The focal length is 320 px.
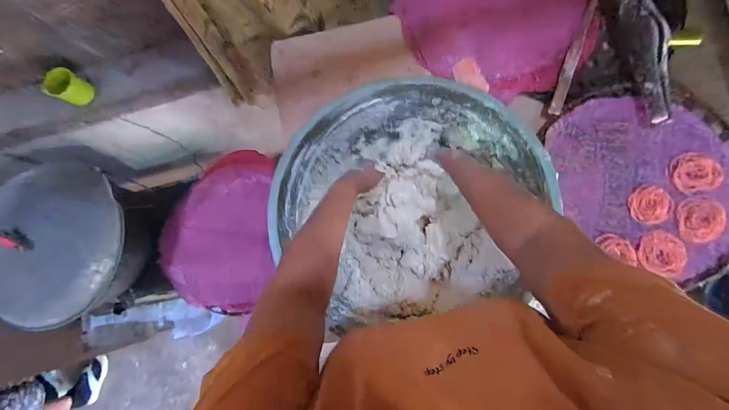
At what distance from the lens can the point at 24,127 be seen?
102.2 centimetres

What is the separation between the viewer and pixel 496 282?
0.527 meters

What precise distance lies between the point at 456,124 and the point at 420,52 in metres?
0.228

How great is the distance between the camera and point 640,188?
0.607m

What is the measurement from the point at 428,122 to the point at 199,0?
0.529m

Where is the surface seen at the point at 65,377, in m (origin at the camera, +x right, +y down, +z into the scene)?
(-1.501, 0.864, 1.632)

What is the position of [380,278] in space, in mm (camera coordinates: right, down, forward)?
(28, 131, 581)

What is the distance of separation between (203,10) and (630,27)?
85.5cm

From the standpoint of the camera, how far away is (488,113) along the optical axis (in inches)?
20.31

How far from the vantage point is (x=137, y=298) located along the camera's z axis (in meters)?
1.168

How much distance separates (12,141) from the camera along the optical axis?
3.377 feet

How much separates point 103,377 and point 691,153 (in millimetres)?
2478

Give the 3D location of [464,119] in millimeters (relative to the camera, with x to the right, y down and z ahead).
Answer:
(171, -146, 557)

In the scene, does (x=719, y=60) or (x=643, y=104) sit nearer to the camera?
(x=643, y=104)

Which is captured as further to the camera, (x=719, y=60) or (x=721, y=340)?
(x=719, y=60)

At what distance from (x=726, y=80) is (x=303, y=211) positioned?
876 millimetres

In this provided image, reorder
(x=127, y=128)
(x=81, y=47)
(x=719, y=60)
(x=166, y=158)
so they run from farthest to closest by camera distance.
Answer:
(x=166, y=158)
(x=127, y=128)
(x=81, y=47)
(x=719, y=60)

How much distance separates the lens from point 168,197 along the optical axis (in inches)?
49.07

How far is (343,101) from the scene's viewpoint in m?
0.515

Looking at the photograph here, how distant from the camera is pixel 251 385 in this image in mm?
256

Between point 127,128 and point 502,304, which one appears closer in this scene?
point 502,304

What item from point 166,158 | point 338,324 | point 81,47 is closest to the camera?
point 338,324

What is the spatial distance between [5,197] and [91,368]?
1192 millimetres
